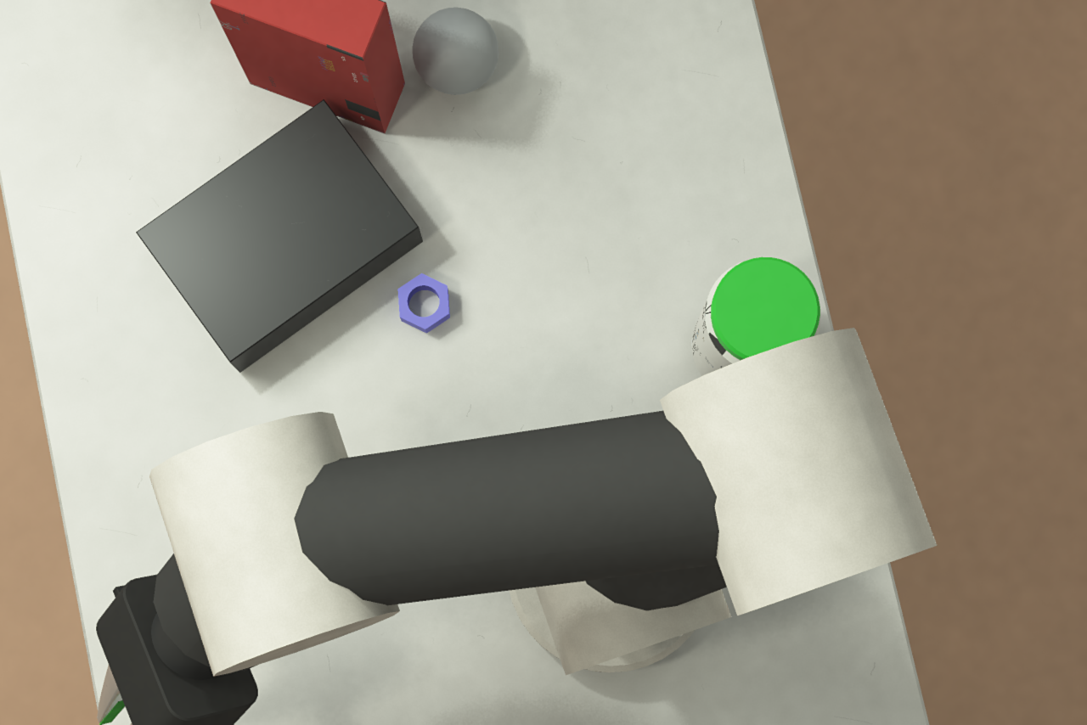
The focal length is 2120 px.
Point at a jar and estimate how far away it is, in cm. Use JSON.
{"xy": [754, 312], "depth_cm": 124.8}
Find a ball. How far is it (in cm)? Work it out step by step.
Location: (455, 51)
Edge pixels: (413, 51), (498, 51)
Size in pixels = 498 - 413 = 85 px
True size ≈ 5.5 cm
Distance from the camera = focal length × true size / size in pixels = 2120 × 5.5 / 85 = 137.2 cm
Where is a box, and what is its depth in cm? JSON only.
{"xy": [319, 53], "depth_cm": 126.4}
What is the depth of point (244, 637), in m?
1.049
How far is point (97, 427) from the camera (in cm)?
138.0
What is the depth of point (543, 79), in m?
1.415
